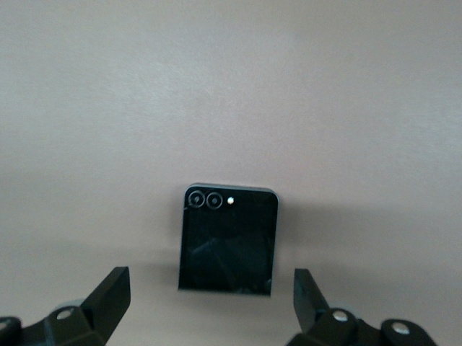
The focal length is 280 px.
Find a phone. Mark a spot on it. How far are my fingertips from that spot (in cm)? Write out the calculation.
Where the fingertips would meet: pixel (214, 275), depth: about 16.4 cm
Phone: pixel (228, 237), depth: about 21.8 cm
Ahead = object depth - fingertip depth = 21.8 - 16.4 = 5.4 cm
Right of the fingertips: about 0.7 cm
Down from the fingertips: about -1.0 cm
Straight-line distance = sqrt(ahead^2 + right^2 + down^2) = sqrt(5.4^2 + 0.7^2 + (-1.0)^2) = 5.5 cm
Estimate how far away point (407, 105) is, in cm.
21.8
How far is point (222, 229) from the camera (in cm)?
21.8
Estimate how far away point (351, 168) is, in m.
0.222
